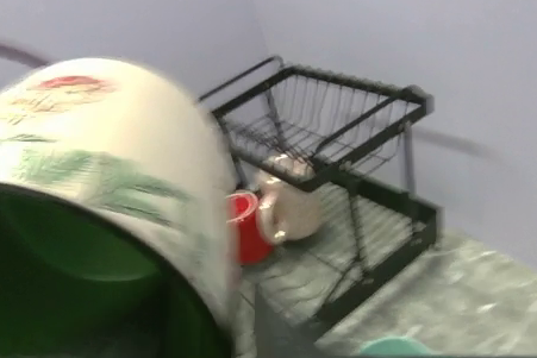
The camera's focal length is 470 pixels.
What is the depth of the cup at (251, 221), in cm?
74.5
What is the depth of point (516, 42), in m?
0.478
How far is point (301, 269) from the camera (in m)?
0.736
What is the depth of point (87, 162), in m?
0.096
